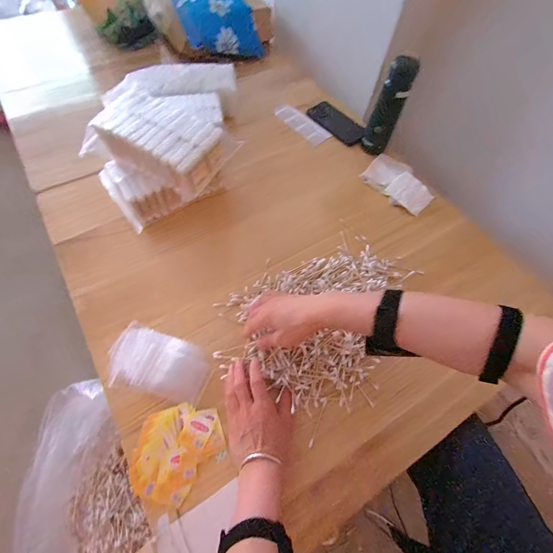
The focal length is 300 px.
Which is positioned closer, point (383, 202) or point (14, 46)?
point (383, 202)

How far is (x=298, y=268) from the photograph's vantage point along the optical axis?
0.544 m

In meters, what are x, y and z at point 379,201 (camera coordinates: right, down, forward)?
(0.230, -0.168, 0.663)

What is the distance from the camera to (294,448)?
40.8cm

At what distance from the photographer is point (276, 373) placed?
447 mm

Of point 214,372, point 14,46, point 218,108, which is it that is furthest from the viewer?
point 14,46

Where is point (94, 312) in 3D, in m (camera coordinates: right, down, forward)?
(-0.312, 0.062, 0.508)

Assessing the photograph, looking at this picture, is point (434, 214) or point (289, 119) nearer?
point (434, 214)

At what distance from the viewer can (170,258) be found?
2.047 ft

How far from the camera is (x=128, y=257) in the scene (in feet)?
1.847

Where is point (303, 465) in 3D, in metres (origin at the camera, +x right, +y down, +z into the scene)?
(0.036, 0.255, 0.399)

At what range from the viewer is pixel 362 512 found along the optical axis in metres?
0.379

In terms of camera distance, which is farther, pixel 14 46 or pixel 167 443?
pixel 14 46

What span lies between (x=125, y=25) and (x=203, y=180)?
0.624m

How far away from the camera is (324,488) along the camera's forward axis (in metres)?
0.391

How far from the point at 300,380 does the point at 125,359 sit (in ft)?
0.891

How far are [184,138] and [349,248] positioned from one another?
353 millimetres

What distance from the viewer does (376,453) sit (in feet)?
1.366

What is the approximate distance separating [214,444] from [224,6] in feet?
3.333

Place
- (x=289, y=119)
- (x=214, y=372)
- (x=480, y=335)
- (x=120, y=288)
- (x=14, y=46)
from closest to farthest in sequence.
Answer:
1. (x=480, y=335)
2. (x=214, y=372)
3. (x=120, y=288)
4. (x=289, y=119)
5. (x=14, y=46)

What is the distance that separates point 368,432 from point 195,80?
77.4 centimetres

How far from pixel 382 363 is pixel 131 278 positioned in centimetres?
47.1

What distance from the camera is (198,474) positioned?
1.357 feet
